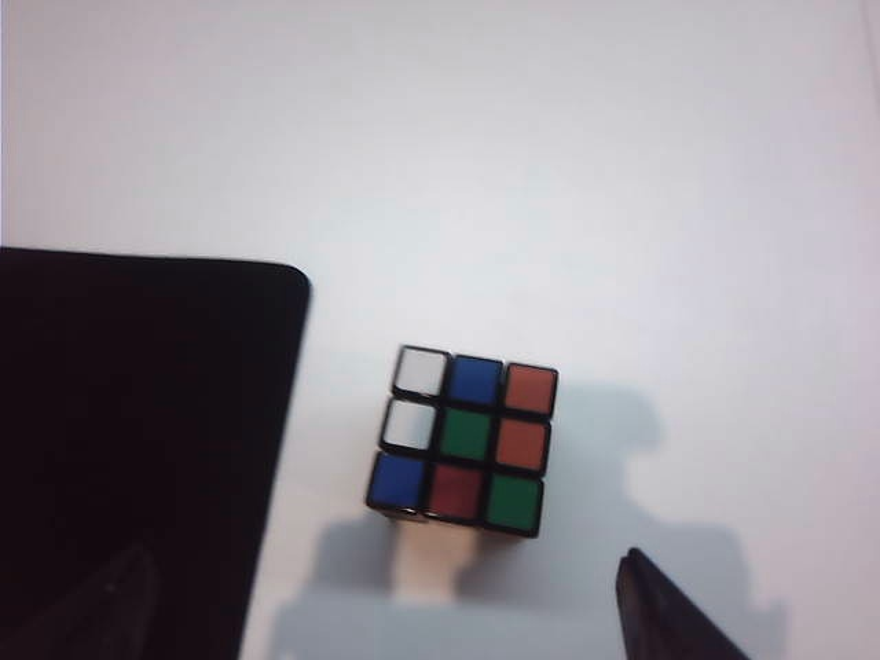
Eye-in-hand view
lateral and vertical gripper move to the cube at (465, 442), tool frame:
1.3 cm right / 5.9 cm down
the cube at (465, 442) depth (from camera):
20.7 cm
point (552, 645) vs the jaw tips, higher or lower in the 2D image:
lower
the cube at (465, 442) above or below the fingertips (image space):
above
